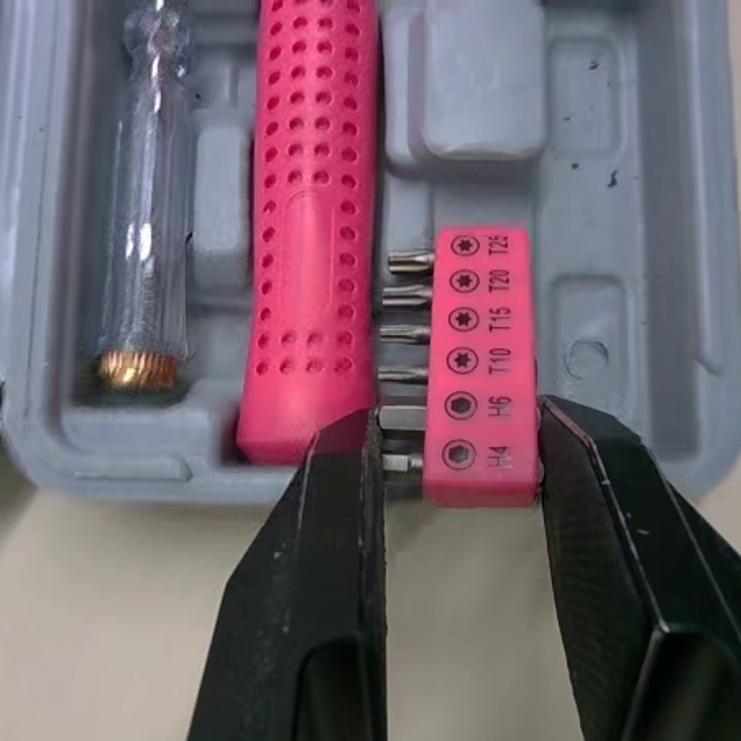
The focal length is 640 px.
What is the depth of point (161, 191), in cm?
11.5
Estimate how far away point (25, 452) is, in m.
0.101
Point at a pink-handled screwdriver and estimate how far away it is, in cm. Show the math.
Location: (311, 377)
Endpoints: (255, 228), (371, 235)
Size in pixels = √((371 − 255)² + (235 − 228)²) = 116 px
Physical size ≈ 2.0 cm
Distance from the camera = focal length × physical size ÷ size in pixels = 640 × 2.0 ÷ 116 = 11.0 cm
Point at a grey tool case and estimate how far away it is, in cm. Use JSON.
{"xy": [570, 119], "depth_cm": 12.2}
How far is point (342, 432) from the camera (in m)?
0.092
